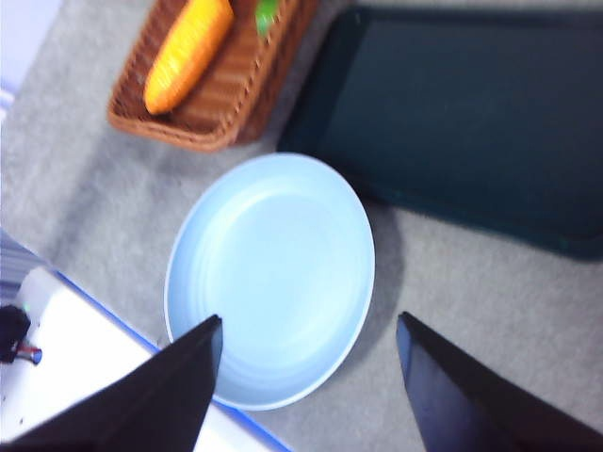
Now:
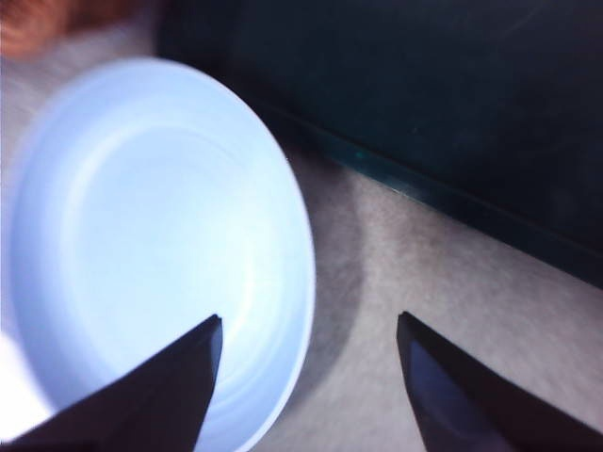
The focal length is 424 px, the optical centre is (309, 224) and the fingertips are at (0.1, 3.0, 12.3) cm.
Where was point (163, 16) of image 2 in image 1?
[281, 135]
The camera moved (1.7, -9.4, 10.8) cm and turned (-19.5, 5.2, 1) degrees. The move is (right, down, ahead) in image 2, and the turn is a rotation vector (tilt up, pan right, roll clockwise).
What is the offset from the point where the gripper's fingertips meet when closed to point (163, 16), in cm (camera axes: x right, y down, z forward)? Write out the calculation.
Match in image 1: (281, 135)
Lens distortion: small
With the camera's turn undone = (281, 135) rotated by (19.5, -5.2, -1) degrees = (231, -36)
Disparity in x = 231 − 163 = 68 px
Pixels from centre = 231 − 309 = -78 px
Depth = (focal length × move right − pixels from centre × move ahead) / disparity = (424 × 1.7 − (-78) × 10.8) / 68 = (720.8 − (-842.4)) / 68 = 1563.2 / 68 = 23.0 cm
Right of the camera = (x − centre x) × depth / focal length = (163 − 309) × 23.0 / 424 = -7.9 cm
Down from the camera = (y − centre y) × depth / focal length = (16 − 224) × 23.0 / 424 = -11.3 cm
Offset = (right, down, depth) − fingertips = (-7.9, -11.3, 23.0) − (0.1, 3.0, 12.3) = (-8.0, -14.3, 10.7) cm
Between the fingers? no
